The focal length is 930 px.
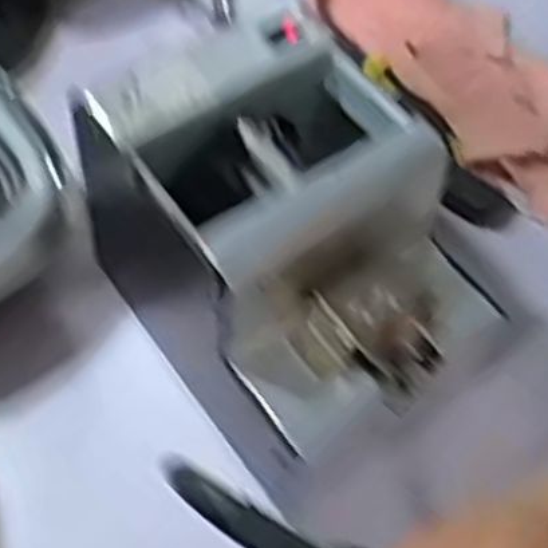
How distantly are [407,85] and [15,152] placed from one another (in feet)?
0.84

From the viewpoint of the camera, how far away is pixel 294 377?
416 mm

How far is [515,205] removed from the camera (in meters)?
0.57

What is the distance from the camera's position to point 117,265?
1.636ft

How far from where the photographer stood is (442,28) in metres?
0.61

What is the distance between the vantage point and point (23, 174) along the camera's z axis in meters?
0.49

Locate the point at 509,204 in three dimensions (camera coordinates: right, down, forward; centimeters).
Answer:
(14.5, -4.3, 57.2)

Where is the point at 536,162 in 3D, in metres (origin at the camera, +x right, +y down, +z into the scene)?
(0.160, -0.068, 0.569)

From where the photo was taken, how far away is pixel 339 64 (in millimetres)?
442

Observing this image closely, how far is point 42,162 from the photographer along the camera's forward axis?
1.622 feet

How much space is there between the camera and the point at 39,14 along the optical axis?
2.063 feet

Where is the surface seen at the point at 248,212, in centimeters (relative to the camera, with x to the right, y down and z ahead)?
(-1.2, -3.0, 44.2)

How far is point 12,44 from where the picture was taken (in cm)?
64.4

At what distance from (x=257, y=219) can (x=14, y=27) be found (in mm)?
302
